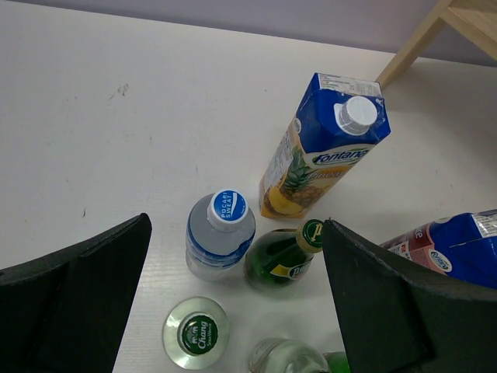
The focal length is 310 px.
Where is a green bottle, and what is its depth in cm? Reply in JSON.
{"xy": [278, 259], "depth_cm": 30.9}
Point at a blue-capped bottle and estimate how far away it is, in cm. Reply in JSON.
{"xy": [221, 221], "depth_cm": 22.5}
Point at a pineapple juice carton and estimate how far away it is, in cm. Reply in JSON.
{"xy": [338, 123], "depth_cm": 26.0}
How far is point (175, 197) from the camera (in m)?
0.440
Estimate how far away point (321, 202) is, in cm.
48.4
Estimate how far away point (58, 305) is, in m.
0.080
